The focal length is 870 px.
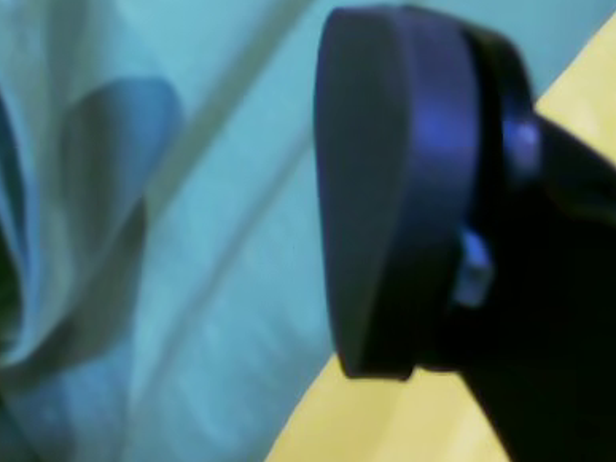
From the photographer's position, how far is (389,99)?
0.091 metres

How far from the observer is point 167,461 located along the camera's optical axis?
0.587 ft

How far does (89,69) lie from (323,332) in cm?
8.5

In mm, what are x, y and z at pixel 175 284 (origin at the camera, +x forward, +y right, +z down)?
(179, -28, 11)

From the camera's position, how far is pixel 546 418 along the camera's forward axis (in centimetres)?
8.8

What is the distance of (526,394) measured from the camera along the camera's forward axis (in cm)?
9.1

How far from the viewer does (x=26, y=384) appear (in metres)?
0.157

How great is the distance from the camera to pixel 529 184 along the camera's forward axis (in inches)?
3.40

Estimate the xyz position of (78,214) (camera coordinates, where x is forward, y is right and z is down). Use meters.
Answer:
(0.151, -0.041, -0.003)

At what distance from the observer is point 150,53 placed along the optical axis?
16.0cm

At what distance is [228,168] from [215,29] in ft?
0.100

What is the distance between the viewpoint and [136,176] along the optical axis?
0.534ft

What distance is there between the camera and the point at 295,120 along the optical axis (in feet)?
0.636

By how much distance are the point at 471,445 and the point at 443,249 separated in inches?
7.10

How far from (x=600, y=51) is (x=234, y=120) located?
0.172 m

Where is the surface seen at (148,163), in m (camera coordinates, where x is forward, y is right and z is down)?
(0.166, -0.031, -0.013)
